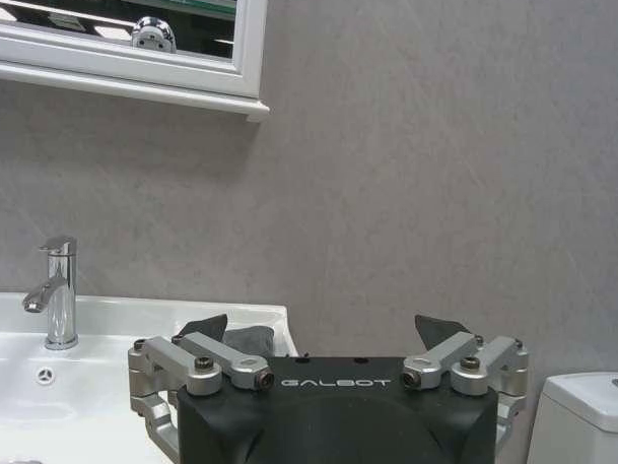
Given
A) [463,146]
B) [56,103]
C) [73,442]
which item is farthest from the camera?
[463,146]

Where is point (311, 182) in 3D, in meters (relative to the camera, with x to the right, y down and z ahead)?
(0.004, -0.101, 0.803)

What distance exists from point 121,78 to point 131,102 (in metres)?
0.105

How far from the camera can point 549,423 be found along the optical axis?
3.124 feet

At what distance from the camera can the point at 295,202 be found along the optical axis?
31.59 inches

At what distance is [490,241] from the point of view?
914 mm

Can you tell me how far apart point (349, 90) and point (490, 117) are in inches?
12.92

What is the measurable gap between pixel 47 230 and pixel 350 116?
614 millimetres

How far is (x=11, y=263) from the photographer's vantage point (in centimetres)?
70.5

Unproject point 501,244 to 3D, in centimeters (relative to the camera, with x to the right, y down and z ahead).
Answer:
(44.6, 2.8, 92.2)

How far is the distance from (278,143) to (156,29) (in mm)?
282

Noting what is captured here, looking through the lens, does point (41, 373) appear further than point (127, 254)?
No

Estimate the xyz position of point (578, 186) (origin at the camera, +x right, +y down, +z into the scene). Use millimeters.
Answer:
(642, -109, 946)

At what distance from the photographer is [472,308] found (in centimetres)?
92.9

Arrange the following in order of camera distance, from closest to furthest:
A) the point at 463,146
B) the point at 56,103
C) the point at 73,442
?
the point at 73,442 → the point at 56,103 → the point at 463,146

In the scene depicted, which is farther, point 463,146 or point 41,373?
point 463,146

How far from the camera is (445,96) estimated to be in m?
0.842

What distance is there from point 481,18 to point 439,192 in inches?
14.73

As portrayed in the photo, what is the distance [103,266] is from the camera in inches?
29.14

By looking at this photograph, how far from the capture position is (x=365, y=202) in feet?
2.741

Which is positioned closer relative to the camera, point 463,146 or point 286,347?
point 286,347

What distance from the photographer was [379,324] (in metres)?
0.884

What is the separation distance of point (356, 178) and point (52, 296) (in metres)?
0.596
